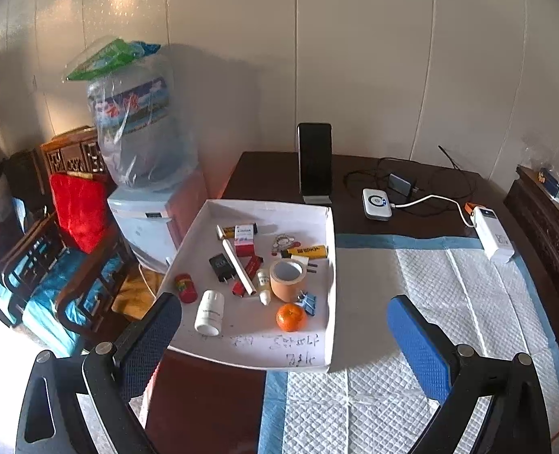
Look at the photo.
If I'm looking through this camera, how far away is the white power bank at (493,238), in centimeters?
38.8

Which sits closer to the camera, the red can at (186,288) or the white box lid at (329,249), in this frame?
red can

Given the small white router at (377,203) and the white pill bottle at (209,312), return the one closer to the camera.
white pill bottle

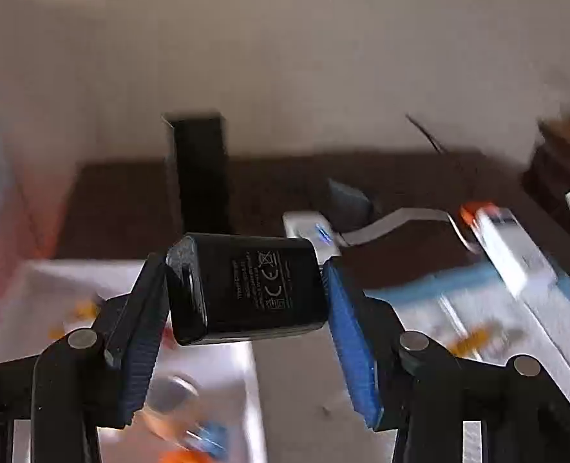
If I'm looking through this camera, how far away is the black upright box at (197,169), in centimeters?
48.3

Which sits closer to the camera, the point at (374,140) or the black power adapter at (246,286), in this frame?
black power adapter at (246,286)

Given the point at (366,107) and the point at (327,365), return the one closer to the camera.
point at (327,365)

